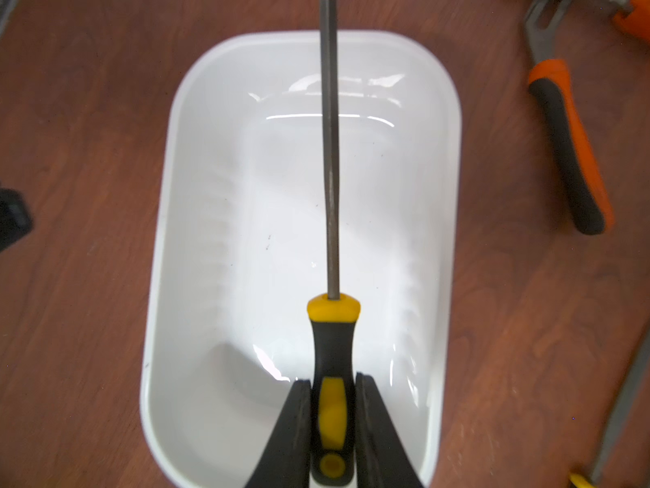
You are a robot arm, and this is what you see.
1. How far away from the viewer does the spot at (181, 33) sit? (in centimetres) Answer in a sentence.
The estimated depth of the spot at (181, 33) from the camera is 23.1 centimetres.
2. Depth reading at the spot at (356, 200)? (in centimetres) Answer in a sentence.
The spot at (356, 200) lies at roughly 19.8 centimetres from the camera.
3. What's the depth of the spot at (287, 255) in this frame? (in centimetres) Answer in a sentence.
Looking through the camera, the spot at (287, 255) is about 20.8 centimetres away.
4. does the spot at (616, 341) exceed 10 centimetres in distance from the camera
Yes.
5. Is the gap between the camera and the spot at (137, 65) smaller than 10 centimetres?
No.
